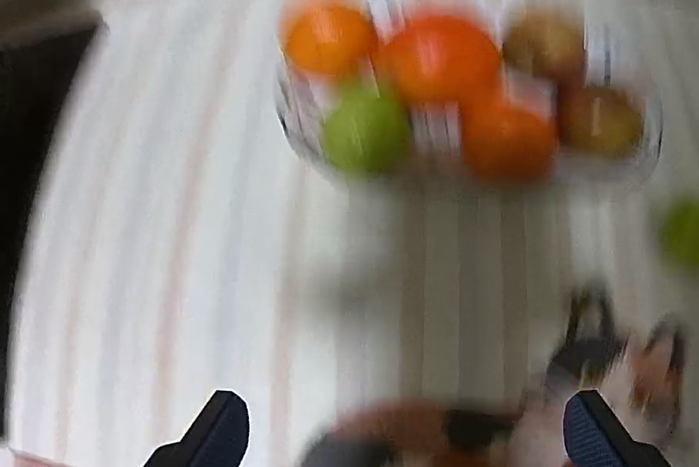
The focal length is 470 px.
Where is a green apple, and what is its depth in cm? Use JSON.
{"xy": [363, 138], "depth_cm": 25.8}
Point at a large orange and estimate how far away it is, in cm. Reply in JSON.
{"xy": [440, 61], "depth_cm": 26.4}
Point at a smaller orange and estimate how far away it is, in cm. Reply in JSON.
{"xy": [329, 37], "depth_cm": 27.1}
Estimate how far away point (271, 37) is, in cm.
34.9
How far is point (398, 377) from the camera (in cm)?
27.8
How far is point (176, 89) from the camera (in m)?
0.334
